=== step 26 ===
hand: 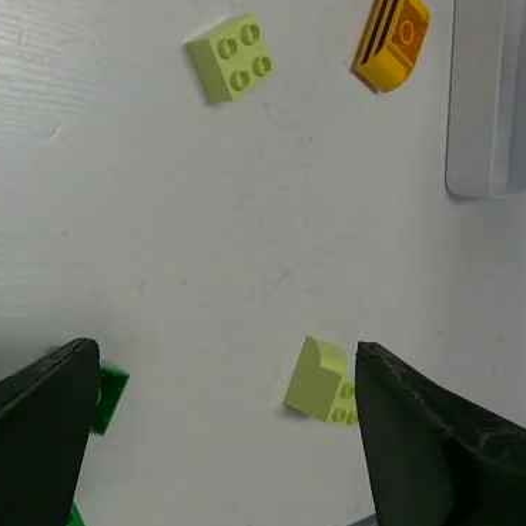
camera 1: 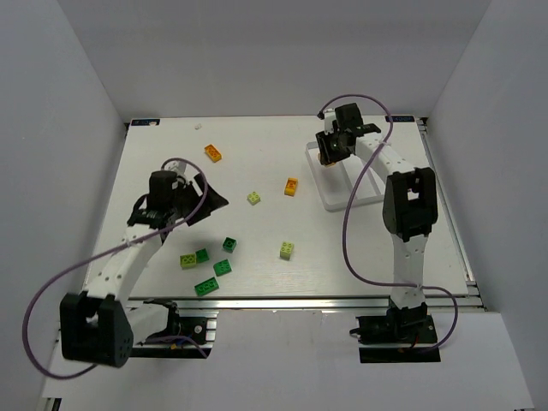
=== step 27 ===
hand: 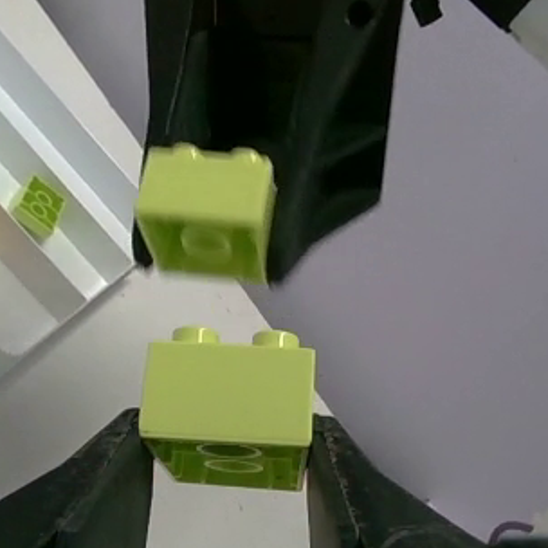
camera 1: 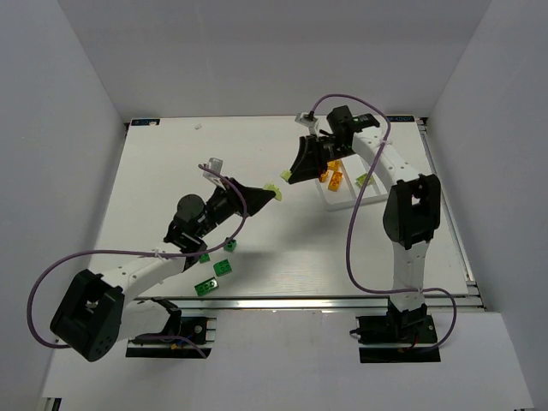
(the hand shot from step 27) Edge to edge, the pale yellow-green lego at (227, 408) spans 3.1 centimeters.
